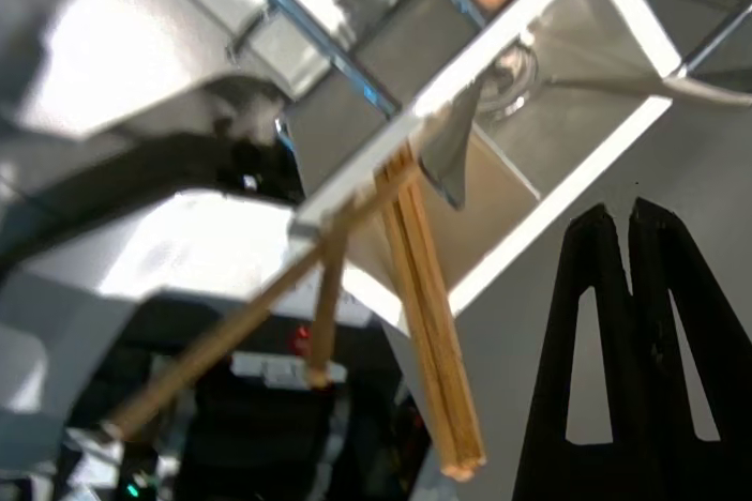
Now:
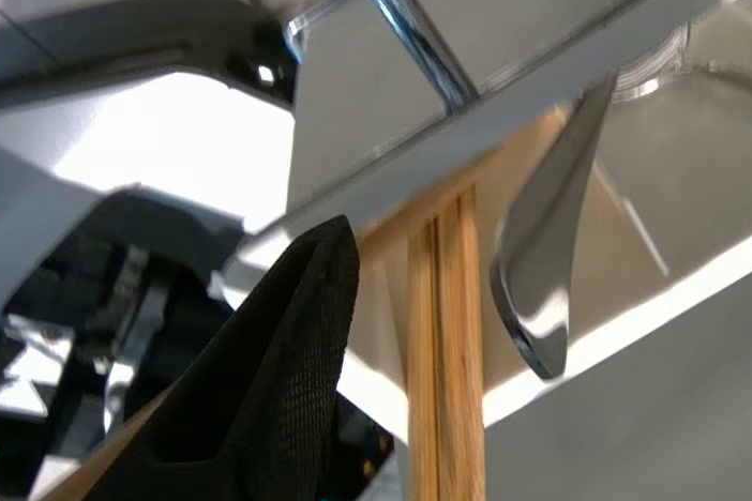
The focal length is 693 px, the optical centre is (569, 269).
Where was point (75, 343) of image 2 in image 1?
[124, 448]
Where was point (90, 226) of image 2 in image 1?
[129, 332]
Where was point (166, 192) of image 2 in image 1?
[187, 288]
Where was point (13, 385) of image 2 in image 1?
[76, 494]
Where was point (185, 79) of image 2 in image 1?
[193, 194]
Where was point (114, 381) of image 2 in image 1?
[162, 473]
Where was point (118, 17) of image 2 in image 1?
[112, 172]
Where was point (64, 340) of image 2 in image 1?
[116, 444]
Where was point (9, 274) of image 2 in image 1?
[69, 386]
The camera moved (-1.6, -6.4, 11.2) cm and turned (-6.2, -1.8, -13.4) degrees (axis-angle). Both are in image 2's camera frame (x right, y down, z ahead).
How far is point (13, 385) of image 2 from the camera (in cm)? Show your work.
Same point in image 1: (76, 494)
Lens distortion: too large to triangulate
Depth by eye ≈ 54.3 cm
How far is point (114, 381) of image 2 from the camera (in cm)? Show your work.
Same point in image 1: (162, 473)
Lens distortion: small
Corrected for the turn = (162, 473) rotated by (6.2, 1.8, 13.4) degrees = (171, 299)
Disparity in y = 299 − 381 = -82 px
Pixels from centre = 299 − 269 = 30 px
Depth = (focal length × move down − pixels from centre × move ahead) ÷ disparity = (693 × (-6.4) − 30 × 11.2) ÷ (-82) = (-4435.2 − 336) ÷ (-82) = -4771.2 ÷ (-82) = 58.2 cm
